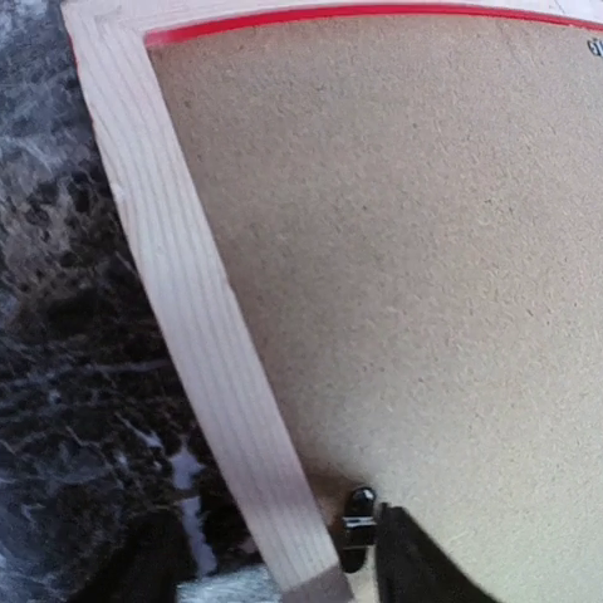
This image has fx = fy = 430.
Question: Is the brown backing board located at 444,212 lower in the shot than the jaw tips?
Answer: no

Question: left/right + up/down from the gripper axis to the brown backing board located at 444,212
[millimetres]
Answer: 47 right, 64 up

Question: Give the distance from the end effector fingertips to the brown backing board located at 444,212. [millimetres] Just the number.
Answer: 94

